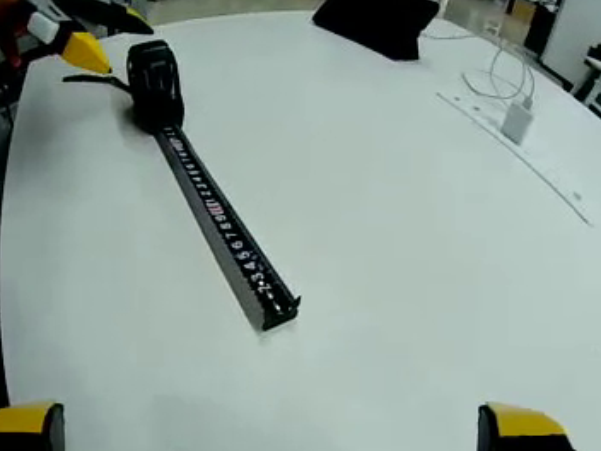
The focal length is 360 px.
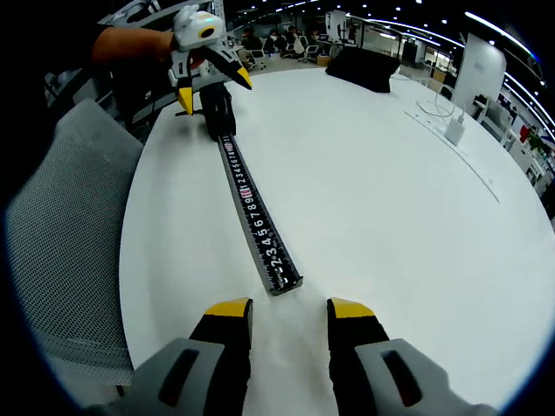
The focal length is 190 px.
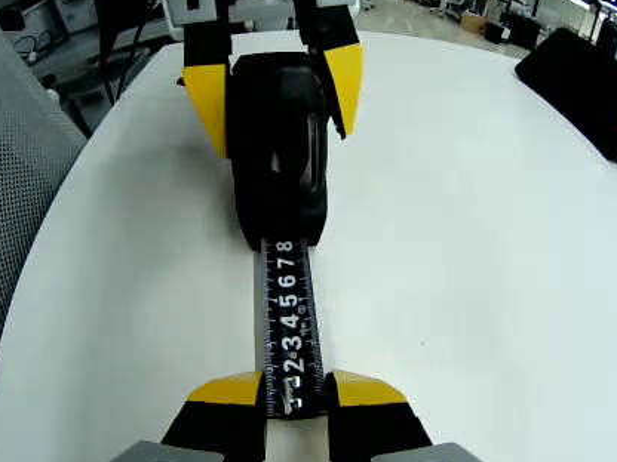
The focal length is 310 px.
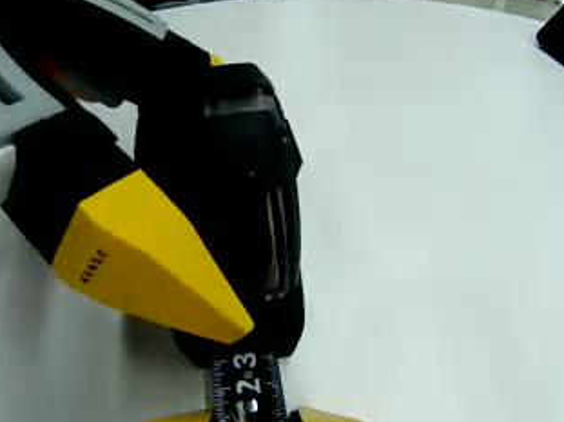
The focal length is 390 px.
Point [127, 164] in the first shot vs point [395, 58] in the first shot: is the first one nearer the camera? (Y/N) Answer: Y
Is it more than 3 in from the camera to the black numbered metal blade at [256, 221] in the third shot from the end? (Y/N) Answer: Y
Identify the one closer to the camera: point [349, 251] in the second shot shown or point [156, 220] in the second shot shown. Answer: point [349, 251] in the second shot shown
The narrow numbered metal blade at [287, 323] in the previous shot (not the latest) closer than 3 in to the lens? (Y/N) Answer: N
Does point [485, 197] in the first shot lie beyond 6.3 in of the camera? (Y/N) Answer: Y
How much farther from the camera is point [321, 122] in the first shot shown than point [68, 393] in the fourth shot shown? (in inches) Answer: 10.7 in
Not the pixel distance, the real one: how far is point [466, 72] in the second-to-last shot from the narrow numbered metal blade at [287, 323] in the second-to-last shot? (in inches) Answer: 15.6 in
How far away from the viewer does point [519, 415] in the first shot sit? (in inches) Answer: 3.4 in
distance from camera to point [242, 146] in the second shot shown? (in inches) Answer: 9.9 in
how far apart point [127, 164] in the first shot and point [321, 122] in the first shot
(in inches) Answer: 8.2 in
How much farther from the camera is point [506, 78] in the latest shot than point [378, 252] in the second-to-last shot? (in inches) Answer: 4.9 in
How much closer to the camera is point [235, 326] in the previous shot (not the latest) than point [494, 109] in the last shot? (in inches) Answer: 4.5 in
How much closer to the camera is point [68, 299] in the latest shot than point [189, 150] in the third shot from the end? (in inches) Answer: 4.7 in
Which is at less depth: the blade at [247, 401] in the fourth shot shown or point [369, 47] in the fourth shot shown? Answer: the blade at [247, 401] in the fourth shot shown
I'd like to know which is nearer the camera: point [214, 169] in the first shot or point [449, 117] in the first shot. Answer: point [214, 169] in the first shot
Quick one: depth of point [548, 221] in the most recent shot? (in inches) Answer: 7.0 in
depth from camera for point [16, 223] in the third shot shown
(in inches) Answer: 6.4 in
